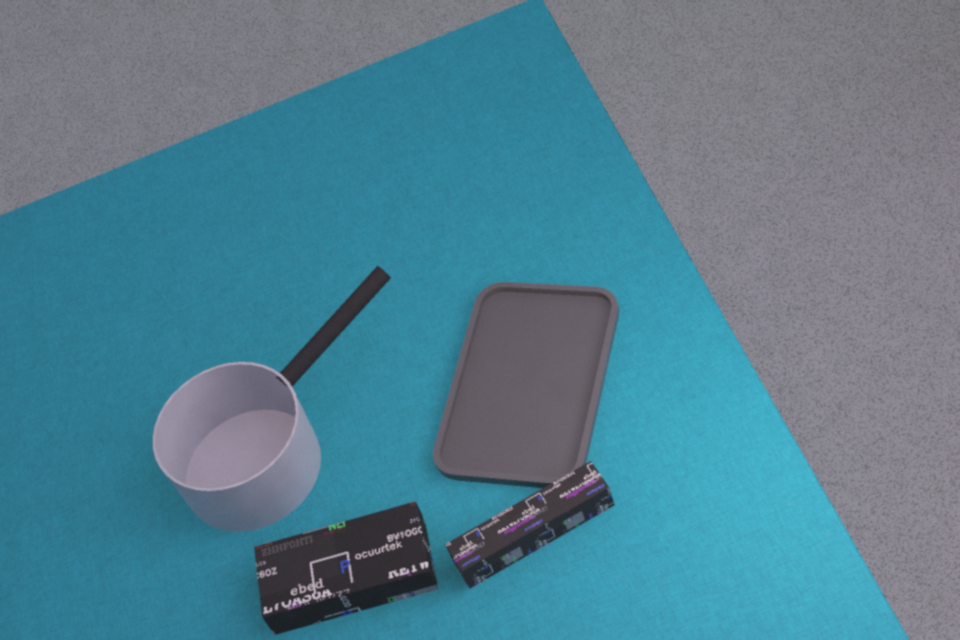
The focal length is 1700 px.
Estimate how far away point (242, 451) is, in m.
1.977
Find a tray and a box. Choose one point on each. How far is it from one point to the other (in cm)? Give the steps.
Tray: at (527, 384), depth ≈ 194.7 cm
Box: at (530, 524), depth ≈ 179.3 cm
Offset across the image ≈ 14.2 cm
Depth offset = 194.7 − 179.3 = 15.4 cm
Straight-line distance = √(offset across the image² + depth offset²) = √(14.2² + 15.4²) = 20.9 cm
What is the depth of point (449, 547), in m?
1.797
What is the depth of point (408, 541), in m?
1.809
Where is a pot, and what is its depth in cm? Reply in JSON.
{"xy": [249, 432], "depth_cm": 199.2}
